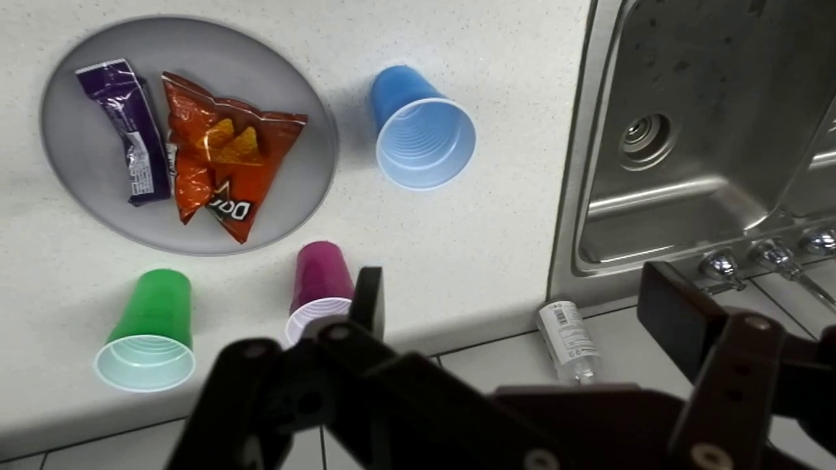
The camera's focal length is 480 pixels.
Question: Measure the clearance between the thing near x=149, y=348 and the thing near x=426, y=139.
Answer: 27.3 centimetres

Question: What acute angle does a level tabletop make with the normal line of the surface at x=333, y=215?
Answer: 90 degrees

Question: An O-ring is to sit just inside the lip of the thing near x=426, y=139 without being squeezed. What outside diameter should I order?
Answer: 8.5 centimetres

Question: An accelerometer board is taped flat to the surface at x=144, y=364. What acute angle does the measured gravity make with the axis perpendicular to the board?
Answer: 44 degrees

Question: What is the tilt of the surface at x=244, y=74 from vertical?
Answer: 90 degrees

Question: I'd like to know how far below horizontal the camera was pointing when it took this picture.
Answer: 49 degrees

